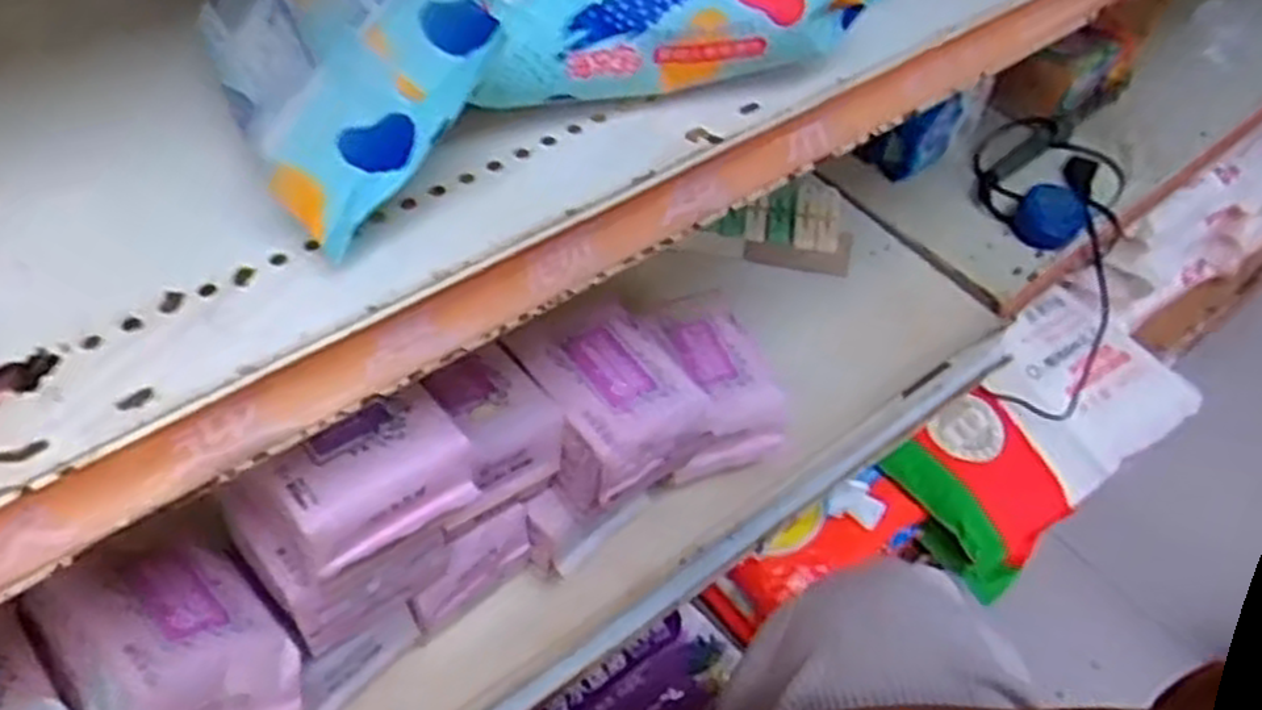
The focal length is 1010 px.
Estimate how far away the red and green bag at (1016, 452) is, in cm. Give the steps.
Edge pixels: (923, 545), (1138, 343)
True span ≈ 30.3 cm
Span in pixels = √((1138 − 923)² + (545 − 343)²) = 295 px
Distance = focal length × true span ÷ span in pixels = 1010 × 30.3 ÷ 295 = 103.7 cm
